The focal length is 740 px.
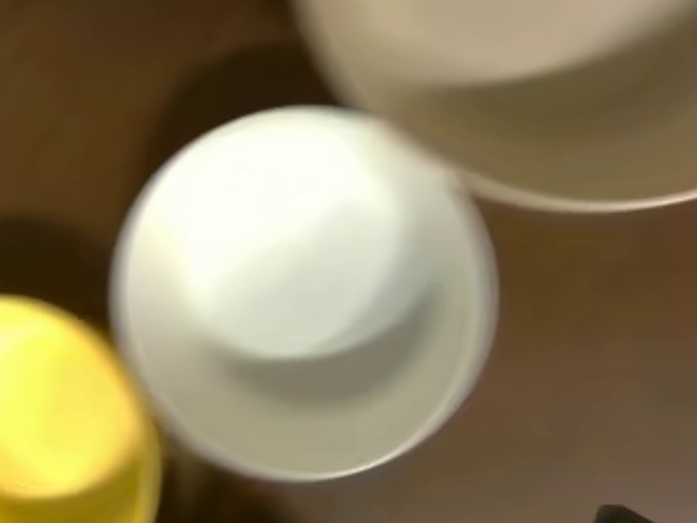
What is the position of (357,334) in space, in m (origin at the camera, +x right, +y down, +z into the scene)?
(0.002, 0.027, 0.281)

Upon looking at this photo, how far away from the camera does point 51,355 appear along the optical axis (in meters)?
0.290

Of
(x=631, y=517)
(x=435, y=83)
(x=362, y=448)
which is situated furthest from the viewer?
(x=435, y=83)

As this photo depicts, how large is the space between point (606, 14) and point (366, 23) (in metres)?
0.080

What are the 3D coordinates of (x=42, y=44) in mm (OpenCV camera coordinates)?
(-124, -89, 289)

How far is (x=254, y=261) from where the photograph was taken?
0.935 feet

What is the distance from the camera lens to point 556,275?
276mm

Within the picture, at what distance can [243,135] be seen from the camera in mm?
240

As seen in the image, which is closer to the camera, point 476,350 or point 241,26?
point 476,350

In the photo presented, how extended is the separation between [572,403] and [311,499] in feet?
0.331

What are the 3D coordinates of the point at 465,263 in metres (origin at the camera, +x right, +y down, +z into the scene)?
(0.037, 0.001, 0.257)

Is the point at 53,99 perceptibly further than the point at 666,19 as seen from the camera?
Yes

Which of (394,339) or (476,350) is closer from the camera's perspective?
(476,350)

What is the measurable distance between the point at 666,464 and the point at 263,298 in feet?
0.498

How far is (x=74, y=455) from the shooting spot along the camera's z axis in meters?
0.292

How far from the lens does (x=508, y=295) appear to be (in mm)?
278

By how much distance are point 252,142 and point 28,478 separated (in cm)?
17.5

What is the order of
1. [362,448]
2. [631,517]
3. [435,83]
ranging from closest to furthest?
[631,517]
[362,448]
[435,83]

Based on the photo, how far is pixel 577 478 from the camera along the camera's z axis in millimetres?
277

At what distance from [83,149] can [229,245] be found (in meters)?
0.072

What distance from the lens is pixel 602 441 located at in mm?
276

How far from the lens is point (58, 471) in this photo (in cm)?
29.3

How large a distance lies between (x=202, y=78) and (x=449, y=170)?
0.113 metres
